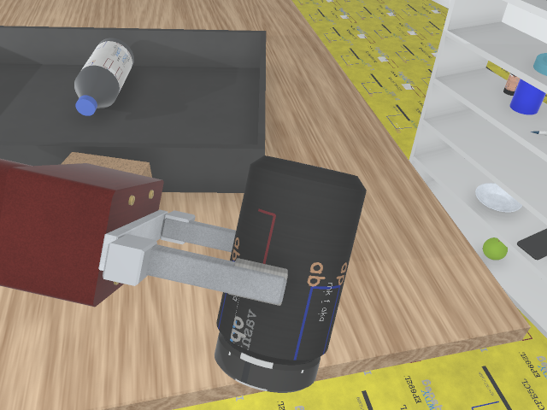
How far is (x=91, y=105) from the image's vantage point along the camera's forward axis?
2.449 ft

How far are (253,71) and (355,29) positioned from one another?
8.081 feet

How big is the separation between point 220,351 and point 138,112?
64.5 centimetres

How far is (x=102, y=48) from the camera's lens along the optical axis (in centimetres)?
83.8

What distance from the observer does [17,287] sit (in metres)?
0.21

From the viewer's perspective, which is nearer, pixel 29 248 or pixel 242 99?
pixel 29 248

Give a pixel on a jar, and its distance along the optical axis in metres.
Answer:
(315,257), 0.223 metres

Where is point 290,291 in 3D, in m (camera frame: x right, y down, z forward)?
(0.008, 0.041, 0.223)

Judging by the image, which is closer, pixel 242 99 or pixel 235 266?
pixel 235 266

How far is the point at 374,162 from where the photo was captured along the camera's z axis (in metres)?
0.72

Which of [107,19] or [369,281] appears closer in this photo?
[369,281]

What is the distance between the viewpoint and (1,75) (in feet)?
2.95

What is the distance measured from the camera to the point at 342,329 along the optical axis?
494 millimetres

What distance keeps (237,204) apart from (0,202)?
417 millimetres

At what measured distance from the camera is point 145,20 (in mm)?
1135

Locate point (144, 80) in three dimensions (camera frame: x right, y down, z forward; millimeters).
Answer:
(-245, -237, 897)

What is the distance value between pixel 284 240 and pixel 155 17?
108.7 centimetres

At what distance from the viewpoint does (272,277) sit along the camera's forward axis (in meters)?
0.21
